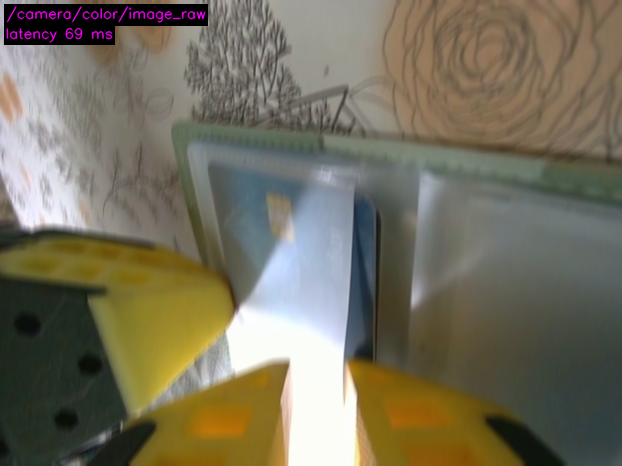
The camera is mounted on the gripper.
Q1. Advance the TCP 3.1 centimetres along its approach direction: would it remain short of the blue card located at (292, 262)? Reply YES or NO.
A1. NO

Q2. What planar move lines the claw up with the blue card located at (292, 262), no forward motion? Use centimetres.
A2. Left 0.7 centimetres / up 2.4 centimetres

